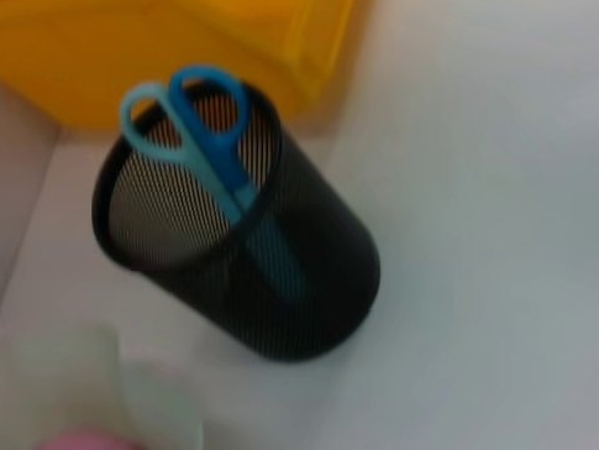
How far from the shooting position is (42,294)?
17.38 inches

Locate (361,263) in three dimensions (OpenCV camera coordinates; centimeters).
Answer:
(2.7, 1.7, 32.6)

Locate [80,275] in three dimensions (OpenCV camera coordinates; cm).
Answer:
(-12.4, 2.8, 43.4)

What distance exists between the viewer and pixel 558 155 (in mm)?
329

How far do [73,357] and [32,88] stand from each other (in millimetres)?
191

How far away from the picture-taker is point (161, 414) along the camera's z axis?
1.021 feet

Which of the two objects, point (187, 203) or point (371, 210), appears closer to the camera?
point (187, 203)

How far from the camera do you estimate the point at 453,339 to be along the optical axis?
0.311m

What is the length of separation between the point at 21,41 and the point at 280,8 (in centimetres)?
15.2

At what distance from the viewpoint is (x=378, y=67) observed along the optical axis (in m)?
0.403

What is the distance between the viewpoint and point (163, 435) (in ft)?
1.032

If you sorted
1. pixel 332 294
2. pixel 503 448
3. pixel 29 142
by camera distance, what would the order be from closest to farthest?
pixel 503 448
pixel 332 294
pixel 29 142

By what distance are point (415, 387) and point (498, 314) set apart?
45 mm

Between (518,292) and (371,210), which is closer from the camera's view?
(518,292)

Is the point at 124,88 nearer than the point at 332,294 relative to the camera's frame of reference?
No

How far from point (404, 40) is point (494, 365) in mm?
189

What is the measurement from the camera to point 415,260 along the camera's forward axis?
1.106 feet

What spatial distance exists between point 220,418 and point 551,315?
0.154 metres

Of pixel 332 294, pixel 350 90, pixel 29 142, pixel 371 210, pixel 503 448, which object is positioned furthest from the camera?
pixel 29 142

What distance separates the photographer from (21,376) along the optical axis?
1.140 ft

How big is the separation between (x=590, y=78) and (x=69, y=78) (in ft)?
0.907

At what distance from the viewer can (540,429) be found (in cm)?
28.0

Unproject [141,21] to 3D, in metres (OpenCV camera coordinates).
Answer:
(-0.074, -0.096, 0.357)
